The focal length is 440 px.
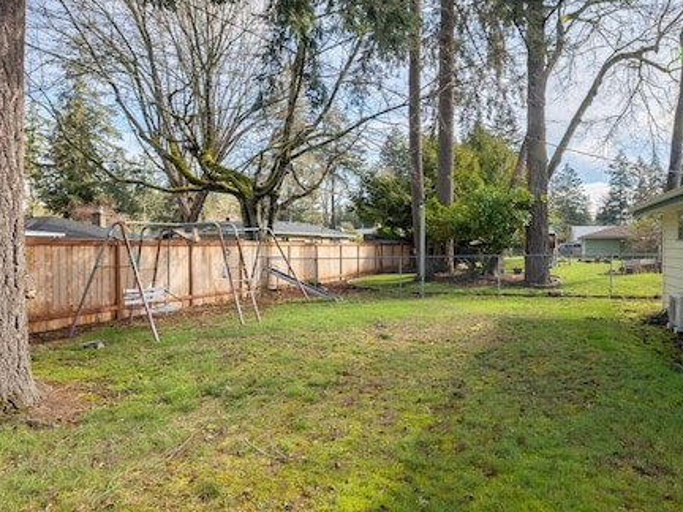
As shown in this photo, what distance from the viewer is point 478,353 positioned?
5.62 meters

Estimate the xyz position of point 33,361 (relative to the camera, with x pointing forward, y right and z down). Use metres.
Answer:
(5.83, -3.55, 1.22)

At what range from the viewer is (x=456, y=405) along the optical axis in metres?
3.85

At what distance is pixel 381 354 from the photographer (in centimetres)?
574

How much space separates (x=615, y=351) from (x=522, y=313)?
324 centimetres

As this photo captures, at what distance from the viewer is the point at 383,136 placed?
41.0ft

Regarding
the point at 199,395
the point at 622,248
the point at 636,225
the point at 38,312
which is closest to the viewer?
the point at 199,395

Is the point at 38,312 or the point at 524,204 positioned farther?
the point at 524,204

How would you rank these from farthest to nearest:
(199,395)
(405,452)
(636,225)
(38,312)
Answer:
(636,225) > (38,312) > (199,395) > (405,452)

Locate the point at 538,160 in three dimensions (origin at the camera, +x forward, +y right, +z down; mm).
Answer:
(13047, 6159, -2983)

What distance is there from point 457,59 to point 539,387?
1108 cm

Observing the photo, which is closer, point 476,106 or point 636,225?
point 476,106

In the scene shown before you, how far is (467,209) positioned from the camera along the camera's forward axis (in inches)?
544

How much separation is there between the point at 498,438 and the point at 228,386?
8.76 feet

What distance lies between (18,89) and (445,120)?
38.1ft

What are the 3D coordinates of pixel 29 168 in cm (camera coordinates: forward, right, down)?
(2548, -1594, -462)

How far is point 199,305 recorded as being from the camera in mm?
10608

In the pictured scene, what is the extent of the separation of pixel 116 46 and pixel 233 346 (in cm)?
951

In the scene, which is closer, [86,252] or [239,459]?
[239,459]

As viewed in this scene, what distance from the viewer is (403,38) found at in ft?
18.7

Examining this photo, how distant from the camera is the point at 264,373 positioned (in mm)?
5026

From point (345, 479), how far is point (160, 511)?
3.24ft

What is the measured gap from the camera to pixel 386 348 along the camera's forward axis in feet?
19.9
